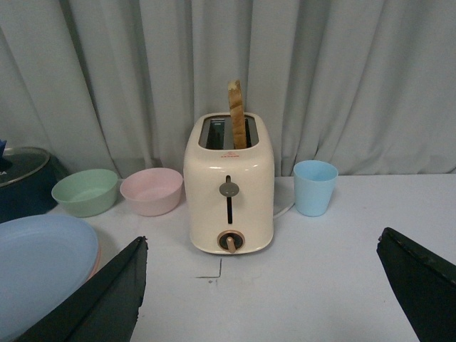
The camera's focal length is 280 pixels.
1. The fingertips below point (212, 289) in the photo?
No.
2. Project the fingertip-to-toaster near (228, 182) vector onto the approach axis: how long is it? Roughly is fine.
223 mm.
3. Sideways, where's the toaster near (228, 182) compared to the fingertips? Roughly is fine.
Left 9 mm.
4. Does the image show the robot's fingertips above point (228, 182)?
No.
